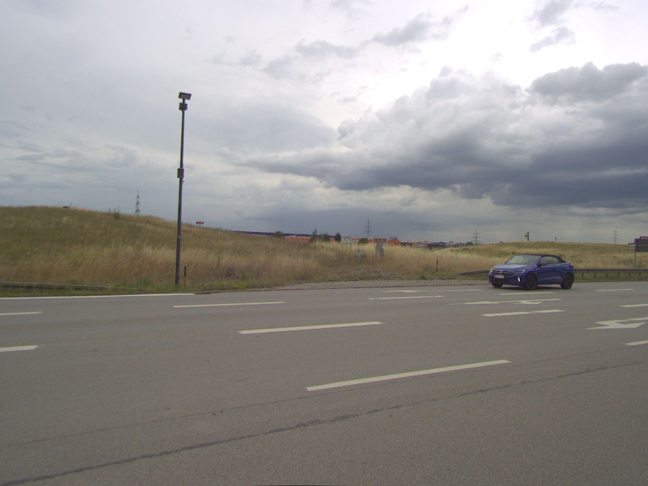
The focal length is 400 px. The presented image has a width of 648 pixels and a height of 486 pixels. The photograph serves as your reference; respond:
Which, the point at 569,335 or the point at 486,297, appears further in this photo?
the point at 486,297

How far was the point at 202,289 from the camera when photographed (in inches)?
542

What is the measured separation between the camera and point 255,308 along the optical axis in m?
9.48

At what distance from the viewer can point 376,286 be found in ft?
52.6

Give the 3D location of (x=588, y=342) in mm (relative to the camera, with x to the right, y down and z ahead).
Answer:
(4386, 1593, 6893)

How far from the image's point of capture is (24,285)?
1209 centimetres

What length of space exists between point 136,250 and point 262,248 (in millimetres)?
9849

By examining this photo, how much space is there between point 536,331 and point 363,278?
12.4 metres

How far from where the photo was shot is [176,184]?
48.3ft

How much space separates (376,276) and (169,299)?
12.4 metres

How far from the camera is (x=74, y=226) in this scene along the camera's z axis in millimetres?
26712

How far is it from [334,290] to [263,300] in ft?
12.7

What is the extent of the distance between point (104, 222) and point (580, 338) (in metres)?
33.0

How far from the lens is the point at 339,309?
952 centimetres

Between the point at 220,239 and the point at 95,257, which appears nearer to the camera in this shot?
the point at 95,257

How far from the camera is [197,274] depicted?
17697 millimetres

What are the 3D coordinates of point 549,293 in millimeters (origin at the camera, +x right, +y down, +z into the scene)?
(8118, 1743, 14891)

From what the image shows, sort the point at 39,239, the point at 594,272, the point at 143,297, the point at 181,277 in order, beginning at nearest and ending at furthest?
1. the point at 143,297
2. the point at 181,277
3. the point at 39,239
4. the point at 594,272

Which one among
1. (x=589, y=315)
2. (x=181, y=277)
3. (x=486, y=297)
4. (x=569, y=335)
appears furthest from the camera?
(x=181, y=277)

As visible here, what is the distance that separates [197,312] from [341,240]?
30784 millimetres

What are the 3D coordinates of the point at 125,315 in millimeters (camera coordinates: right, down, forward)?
(-4141, 1451, 8081)

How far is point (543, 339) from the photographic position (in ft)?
22.9
